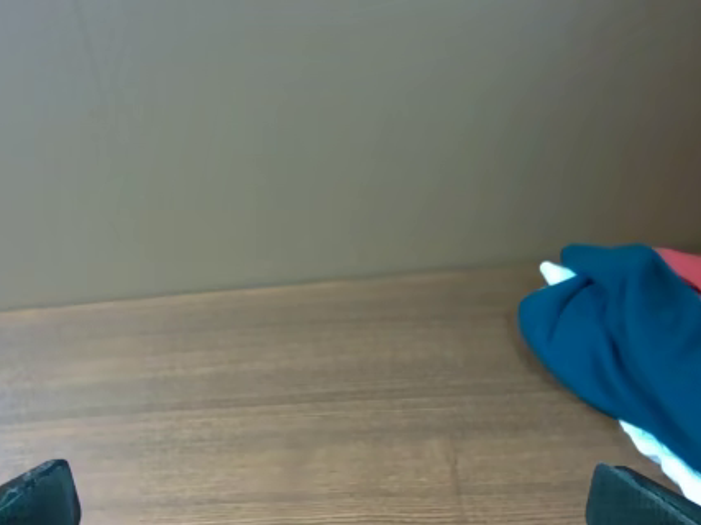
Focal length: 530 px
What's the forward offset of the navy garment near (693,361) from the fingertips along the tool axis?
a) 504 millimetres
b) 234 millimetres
b
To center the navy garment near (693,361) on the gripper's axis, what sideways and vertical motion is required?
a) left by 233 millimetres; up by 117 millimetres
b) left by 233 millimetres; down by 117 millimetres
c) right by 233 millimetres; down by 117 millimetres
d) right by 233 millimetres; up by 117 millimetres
c
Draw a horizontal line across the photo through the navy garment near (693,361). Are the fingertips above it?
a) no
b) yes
a
